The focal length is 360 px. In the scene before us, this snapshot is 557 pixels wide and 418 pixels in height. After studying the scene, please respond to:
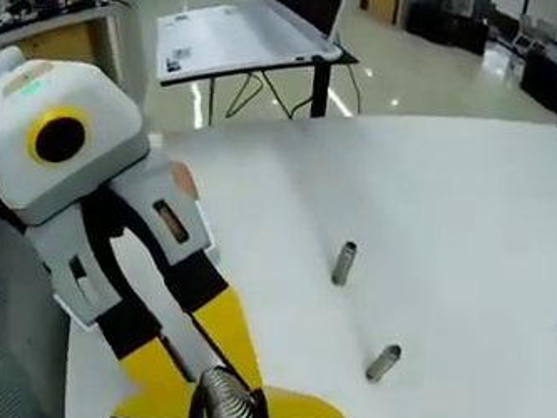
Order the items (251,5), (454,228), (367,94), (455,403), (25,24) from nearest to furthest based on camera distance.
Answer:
(455,403)
(454,228)
(251,5)
(25,24)
(367,94)

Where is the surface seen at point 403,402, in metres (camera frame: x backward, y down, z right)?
(-0.280, 0.174, 0.124)

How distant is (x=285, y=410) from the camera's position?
90 millimetres

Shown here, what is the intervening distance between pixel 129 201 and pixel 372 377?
0.858ft

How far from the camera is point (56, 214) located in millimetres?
150

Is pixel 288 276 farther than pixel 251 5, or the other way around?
pixel 251 5

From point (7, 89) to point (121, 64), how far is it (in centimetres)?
227.9

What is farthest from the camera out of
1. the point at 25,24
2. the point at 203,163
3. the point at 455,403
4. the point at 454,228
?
the point at 25,24

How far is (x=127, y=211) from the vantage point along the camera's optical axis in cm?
16.5

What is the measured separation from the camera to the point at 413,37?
4.298m

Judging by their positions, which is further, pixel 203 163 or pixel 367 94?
pixel 367 94

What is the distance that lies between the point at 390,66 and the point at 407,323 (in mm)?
3407

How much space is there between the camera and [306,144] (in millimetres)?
564

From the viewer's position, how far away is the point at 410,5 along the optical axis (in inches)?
159.16

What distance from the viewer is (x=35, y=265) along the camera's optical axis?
29.7 centimetres

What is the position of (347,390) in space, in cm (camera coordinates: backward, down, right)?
(-28.7, 16.1, 6.7)

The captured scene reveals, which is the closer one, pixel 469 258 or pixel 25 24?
pixel 469 258

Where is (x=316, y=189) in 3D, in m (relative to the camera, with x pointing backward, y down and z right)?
(-0.483, -0.026, 0.053)

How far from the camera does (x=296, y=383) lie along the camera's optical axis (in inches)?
11.37

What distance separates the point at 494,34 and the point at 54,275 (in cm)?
639.3

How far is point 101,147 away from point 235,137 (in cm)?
43.2

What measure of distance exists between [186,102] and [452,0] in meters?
4.220

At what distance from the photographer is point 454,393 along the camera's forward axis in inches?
11.25
